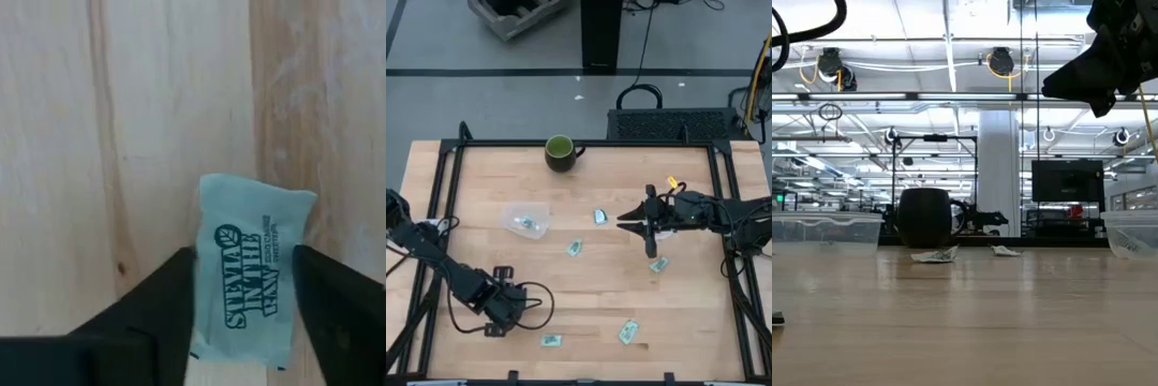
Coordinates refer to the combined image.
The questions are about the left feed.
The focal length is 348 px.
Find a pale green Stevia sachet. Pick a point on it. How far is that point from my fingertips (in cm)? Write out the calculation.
Where the fingertips would meet: pixel (241, 257), depth ≈ 11.0 cm
Pale green Stevia sachet: pixel (252, 273), depth ≈ 10.3 cm
Forward = object depth − fingertip depth = 10.3 − 11.0 = -0.7 cm
Right of the fingertips ≈ 0.3 cm
Down from the fingertips ≈ 0.4 cm
Total distance = √(forward² + right² + down²) = √((-0.7)² + 0.3² + 0.4²) = 0.9 cm
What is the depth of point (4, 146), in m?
0.104
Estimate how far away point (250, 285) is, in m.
0.103
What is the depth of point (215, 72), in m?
0.103
